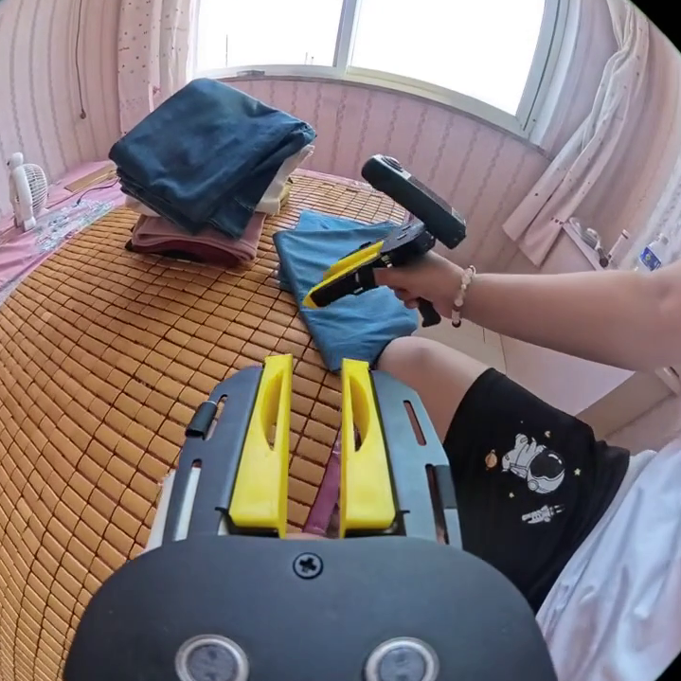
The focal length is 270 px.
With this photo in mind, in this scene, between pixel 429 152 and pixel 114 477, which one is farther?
pixel 429 152

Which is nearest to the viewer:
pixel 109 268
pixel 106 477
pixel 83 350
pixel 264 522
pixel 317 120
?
pixel 264 522

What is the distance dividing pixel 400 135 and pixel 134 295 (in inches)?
64.08

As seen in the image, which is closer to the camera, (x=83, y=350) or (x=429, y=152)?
(x=83, y=350)

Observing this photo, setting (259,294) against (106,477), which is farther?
(259,294)

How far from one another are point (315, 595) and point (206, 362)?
1.217ft

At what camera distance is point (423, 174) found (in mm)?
1462

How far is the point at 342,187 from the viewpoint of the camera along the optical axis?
886 millimetres

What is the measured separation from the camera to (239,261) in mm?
496

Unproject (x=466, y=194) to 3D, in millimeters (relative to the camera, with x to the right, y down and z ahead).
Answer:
(823, -941, 1483)

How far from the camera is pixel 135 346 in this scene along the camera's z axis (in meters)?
0.346

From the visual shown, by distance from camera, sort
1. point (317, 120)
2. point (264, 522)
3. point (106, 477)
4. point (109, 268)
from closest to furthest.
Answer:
1. point (264, 522)
2. point (106, 477)
3. point (109, 268)
4. point (317, 120)

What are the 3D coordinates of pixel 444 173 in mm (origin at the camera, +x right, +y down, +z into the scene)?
(661, -1035, 1419)

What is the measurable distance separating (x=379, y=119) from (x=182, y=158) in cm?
143.7

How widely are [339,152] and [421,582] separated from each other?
189.7 cm

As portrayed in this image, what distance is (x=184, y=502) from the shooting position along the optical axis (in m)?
0.055

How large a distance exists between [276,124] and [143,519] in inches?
24.68

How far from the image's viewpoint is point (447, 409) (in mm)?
370

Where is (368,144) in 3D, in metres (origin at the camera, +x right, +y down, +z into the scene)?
(0.195, -1.200, 1.387)

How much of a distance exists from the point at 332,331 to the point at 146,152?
0.458m

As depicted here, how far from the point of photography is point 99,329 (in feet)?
1.157

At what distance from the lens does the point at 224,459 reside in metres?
0.068

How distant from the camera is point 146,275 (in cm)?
45.1
